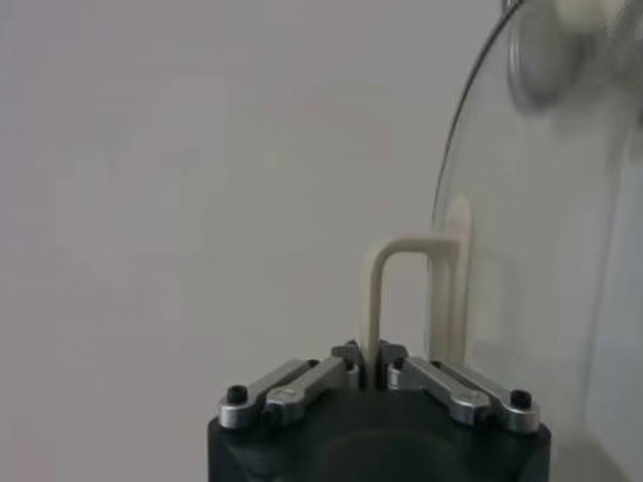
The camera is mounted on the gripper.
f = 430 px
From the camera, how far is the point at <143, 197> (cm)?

~67.3 centimetres

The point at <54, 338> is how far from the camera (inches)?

~28.8 inches

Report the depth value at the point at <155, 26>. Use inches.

~25.0 inches

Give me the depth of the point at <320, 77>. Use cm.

~60.3 centimetres

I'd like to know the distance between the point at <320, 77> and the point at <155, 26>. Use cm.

~25.3 centimetres

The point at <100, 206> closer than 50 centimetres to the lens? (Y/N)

N

